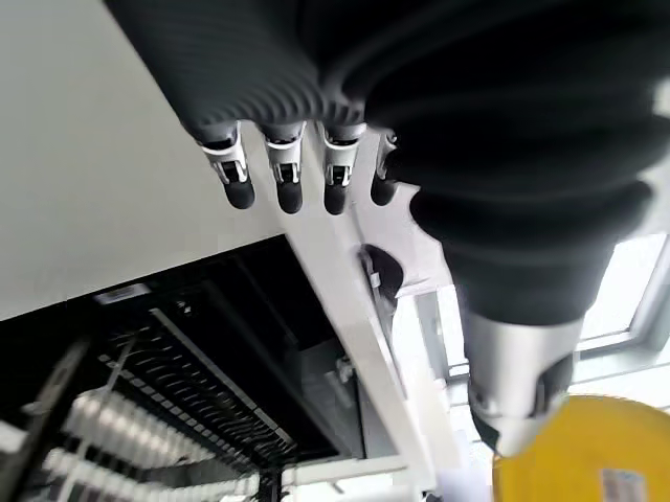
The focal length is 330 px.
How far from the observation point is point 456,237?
0.217ft

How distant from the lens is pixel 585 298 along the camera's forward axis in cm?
6.0

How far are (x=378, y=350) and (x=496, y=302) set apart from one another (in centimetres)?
35.3

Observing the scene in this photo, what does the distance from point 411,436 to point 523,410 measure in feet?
1.88

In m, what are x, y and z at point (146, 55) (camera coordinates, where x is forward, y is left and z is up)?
(0.066, 0.040, 0.043)

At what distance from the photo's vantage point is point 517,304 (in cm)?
6.3

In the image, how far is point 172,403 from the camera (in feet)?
1.69

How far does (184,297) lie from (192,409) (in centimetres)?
26.3

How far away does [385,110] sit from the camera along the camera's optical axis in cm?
6.2

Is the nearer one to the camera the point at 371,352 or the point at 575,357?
the point at 575,357

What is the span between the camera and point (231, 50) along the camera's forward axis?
0.203ft

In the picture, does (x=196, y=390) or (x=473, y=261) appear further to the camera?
(x=196, y=390)

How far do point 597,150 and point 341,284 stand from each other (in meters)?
0.28

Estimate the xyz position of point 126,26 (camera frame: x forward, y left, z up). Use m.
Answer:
(0.060, 0.040, 0.045)

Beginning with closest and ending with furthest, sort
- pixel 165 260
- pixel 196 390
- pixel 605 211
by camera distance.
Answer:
pixel 605 211 → pixel 165 260 → pixel 196 390

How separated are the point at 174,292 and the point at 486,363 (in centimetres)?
36.3

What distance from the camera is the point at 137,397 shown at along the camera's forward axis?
0.49 m

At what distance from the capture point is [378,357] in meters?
0.41

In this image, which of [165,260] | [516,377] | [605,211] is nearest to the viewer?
[605,211]

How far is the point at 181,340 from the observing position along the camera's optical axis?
419 mm

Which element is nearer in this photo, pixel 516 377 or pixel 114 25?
pixel 516 377

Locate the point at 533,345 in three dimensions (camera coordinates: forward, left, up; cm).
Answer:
(6.7, -3.9, -1.6)

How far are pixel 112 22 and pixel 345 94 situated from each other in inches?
9.38
